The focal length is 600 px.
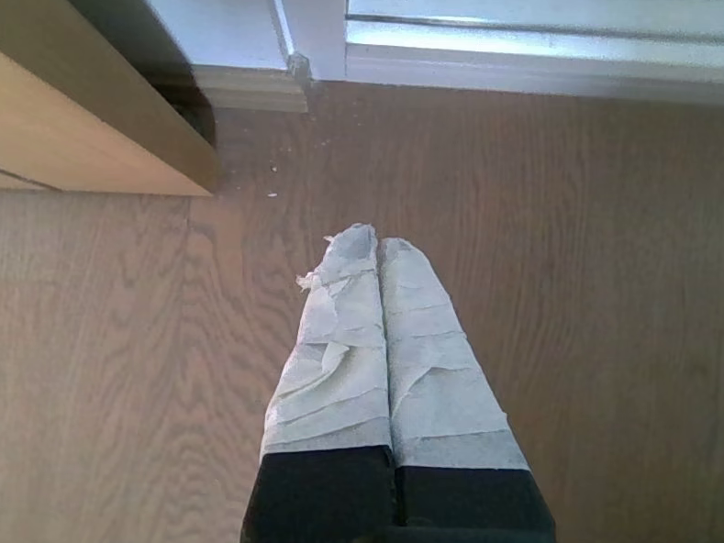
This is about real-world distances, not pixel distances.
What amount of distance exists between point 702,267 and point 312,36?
0.443 metres

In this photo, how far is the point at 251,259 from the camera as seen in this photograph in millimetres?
600

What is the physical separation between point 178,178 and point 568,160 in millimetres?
384

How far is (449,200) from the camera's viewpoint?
0.612 meters

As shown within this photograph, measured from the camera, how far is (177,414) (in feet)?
1.939

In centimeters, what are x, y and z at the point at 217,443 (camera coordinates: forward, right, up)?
(59.3, -14.7, -17.4)

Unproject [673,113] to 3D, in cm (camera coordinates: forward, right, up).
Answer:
(62.4, 31.2, 15.9)

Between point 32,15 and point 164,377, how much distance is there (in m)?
0.420

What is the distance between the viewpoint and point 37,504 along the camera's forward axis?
0.584 meters

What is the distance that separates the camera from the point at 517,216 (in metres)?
0.614

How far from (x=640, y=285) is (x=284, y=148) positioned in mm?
383

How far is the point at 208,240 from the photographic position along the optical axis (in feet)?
1.961

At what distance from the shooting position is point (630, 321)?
0.615 metres

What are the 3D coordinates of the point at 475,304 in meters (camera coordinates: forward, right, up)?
(0.609, 0.112, -0.033)

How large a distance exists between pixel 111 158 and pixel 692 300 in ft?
1.824

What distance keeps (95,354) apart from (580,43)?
551mm

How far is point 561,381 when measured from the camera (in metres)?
0.609

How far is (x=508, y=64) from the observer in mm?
572
